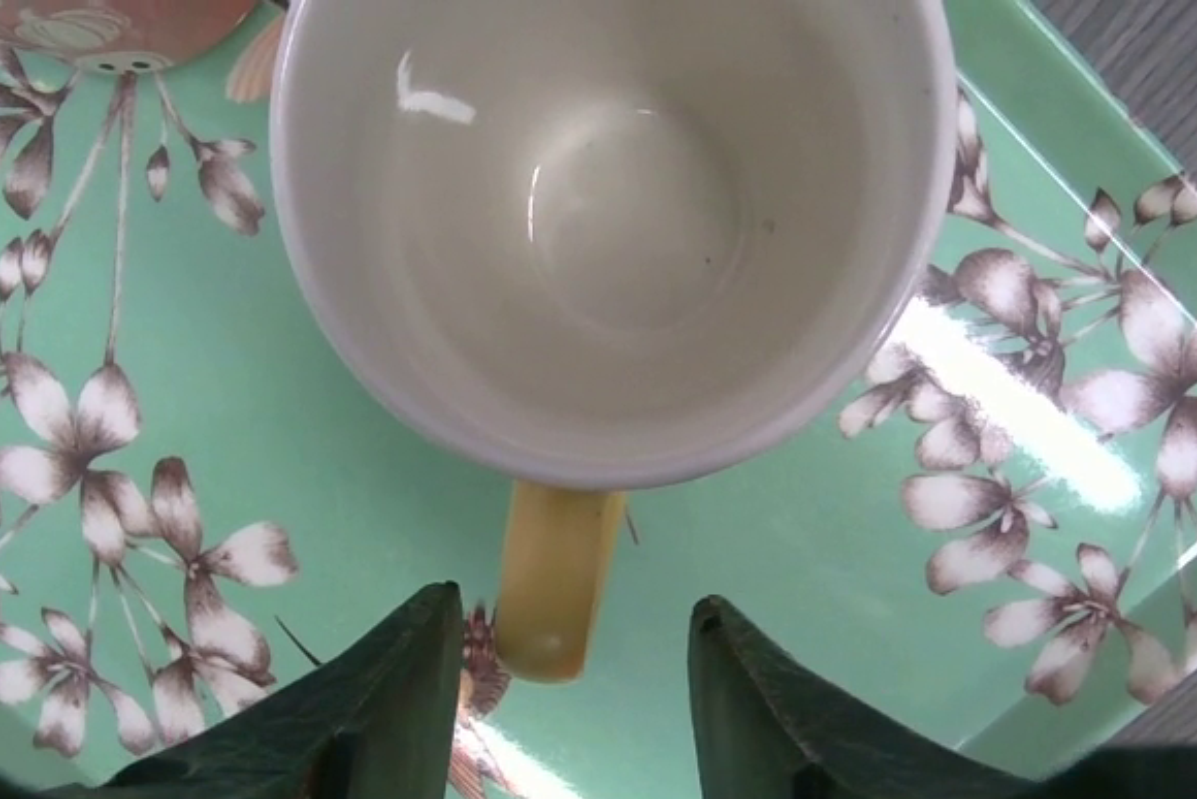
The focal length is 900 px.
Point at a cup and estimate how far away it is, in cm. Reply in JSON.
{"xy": [609, 190], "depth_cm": 20.0}
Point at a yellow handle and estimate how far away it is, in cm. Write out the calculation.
Position in the image: (560, 535)
Opposite edges: (503, 572), (600, 592)
Apparent size = sqrt((600 - 503)^2 + (592 - 572)^2) = 99 px
Physical size: about 1.5 cm
Distance from the camera = focal length * physical size / apparent size = 900 * 1.5 / 99 = 13.6 cm
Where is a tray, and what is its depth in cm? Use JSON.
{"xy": [38, 525], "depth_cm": 23.5}
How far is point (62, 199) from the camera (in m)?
0.214
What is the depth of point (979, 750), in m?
0.223
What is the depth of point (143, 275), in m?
0.217
